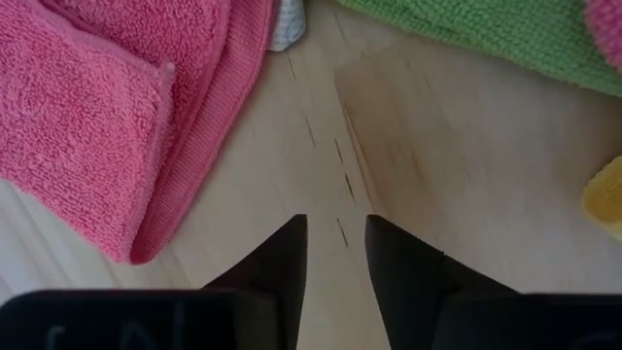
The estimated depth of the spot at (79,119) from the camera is 14.4 cm.
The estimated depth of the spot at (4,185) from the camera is 18.2 cm.
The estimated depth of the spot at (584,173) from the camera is 11.2 cm.
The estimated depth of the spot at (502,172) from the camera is 11.9 cm.
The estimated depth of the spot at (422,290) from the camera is 6.5 cm.
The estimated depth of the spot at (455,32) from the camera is 10.2 cm.
